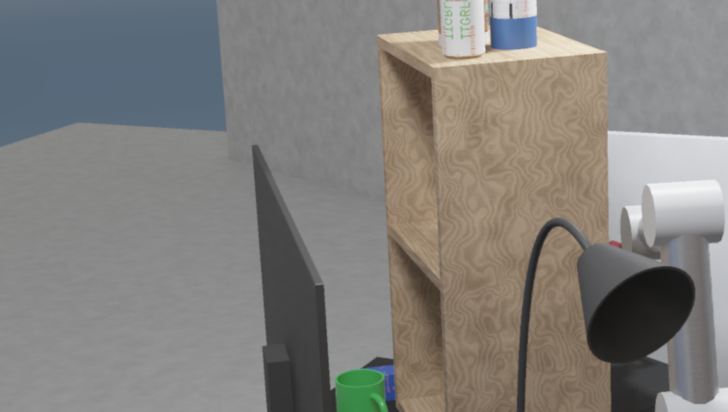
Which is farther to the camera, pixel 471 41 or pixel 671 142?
pixel 671 142

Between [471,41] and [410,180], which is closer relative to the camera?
[471,41]

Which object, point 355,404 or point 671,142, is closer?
point 355,404

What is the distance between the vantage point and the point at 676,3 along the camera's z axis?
183.18 inches

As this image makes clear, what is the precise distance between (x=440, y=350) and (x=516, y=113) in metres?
0.501

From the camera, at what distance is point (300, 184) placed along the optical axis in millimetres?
6498

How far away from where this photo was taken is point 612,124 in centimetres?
498.1

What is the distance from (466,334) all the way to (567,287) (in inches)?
5.59

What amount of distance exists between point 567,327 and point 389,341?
2.642 meters

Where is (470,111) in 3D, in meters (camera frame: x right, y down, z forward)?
(0.130, -0.115, 1.776)

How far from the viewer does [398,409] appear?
2.169m

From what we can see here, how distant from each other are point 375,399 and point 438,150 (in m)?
0.421

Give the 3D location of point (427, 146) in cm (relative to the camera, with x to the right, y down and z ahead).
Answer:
(9.1, -8.5, 208.3)

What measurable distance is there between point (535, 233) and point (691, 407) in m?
0.283

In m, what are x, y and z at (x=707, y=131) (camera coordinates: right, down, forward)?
(1.091, -0.236, 4.652)

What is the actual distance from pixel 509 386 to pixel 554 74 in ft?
1.327

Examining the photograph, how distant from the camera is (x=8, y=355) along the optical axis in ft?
14.936

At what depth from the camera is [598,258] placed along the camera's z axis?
1.404 m

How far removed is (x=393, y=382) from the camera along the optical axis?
7.215 feet

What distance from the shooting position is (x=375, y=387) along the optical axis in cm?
204.0

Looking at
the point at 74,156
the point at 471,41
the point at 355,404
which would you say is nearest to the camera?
the point at 471,41

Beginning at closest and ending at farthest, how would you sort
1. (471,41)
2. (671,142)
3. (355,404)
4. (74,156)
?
(471,41) < (355,404) < (671,142) < (74,156)

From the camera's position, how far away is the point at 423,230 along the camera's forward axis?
81.07 inches
